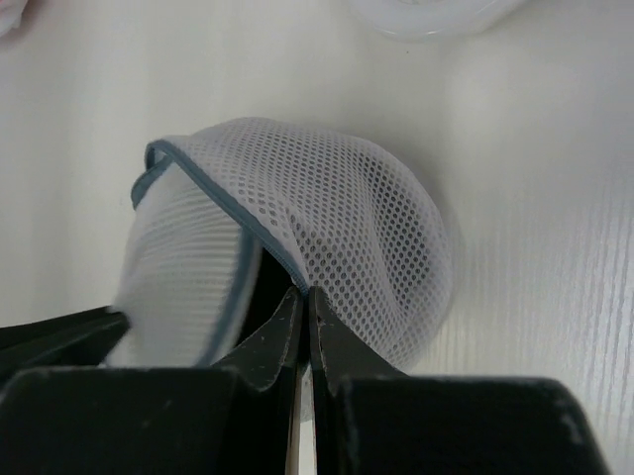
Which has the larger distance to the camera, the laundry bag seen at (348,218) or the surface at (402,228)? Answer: Of the two, the laundry bag seen at (348,218) and the surface at (402,228), the farther is the surface at (402,228).
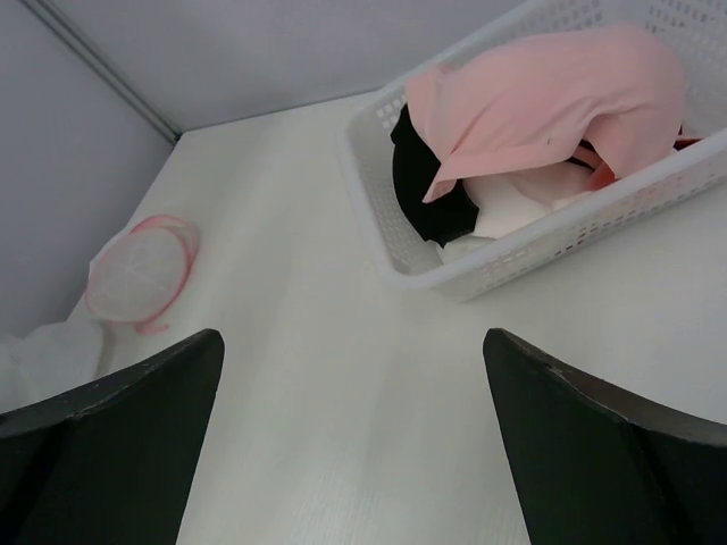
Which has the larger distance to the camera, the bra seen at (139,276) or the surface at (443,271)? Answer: Of the two, the bra seen at (139,276) and the surface at (443,271), the farther is the bra seen at (139,276).
